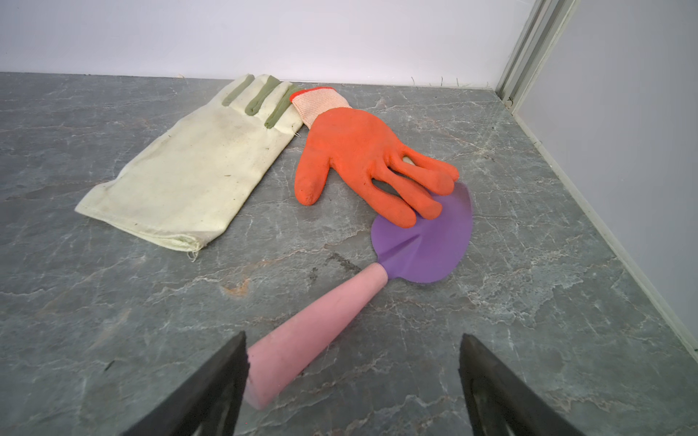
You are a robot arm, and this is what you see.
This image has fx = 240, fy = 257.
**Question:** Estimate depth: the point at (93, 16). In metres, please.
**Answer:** Depth: 0.34 metres.

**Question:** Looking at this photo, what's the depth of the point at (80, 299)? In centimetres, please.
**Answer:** 17 centimetres from the camera.

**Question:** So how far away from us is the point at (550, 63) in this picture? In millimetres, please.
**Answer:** Around 336 millimetres.

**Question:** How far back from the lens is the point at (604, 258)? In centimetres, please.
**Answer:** I'd estimate 21 centimetres.

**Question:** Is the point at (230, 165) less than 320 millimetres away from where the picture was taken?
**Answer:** yes

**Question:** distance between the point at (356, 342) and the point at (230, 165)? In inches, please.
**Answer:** About 8 inches, straight-line.

